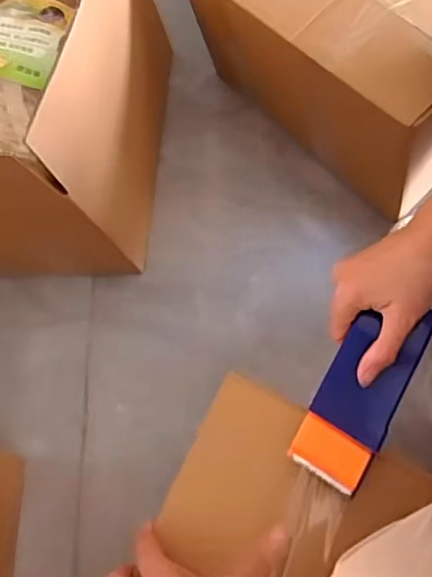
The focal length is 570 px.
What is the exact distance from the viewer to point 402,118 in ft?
1.867

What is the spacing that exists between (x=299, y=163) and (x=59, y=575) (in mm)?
597

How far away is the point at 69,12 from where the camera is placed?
678 millimetres

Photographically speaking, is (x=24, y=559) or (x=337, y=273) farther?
(x=24, y=559)

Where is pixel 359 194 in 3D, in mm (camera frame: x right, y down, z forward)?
(211, -138, 814)

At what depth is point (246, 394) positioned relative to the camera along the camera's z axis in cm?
51.3

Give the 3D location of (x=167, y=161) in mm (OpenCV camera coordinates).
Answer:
(-75, -205, 911)

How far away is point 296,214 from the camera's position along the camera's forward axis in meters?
0.839

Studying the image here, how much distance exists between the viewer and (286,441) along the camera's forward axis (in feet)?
1.650

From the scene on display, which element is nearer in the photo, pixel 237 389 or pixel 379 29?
pixel 237 389

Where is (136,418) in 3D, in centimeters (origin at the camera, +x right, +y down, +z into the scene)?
(-9.1, 15.0, 79.0)

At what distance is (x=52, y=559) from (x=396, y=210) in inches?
23.64

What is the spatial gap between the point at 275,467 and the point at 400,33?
1.513 ft

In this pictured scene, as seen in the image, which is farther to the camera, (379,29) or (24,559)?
(24,559)

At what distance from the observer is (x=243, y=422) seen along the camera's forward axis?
50.9cm

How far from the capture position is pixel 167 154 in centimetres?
91.4

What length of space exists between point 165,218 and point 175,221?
0.053ft

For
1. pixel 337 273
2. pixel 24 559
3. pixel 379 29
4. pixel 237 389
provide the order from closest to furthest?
1. pixel 337 273
2. pixel 237 389
3. pixel 379 29
4. pixel 24 559

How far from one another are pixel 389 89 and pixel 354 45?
7.2cm

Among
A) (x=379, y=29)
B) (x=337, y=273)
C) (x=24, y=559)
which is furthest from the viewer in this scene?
(x=24, y=559)

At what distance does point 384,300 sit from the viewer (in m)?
0.436

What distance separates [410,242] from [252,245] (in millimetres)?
412

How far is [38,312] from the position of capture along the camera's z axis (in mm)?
845
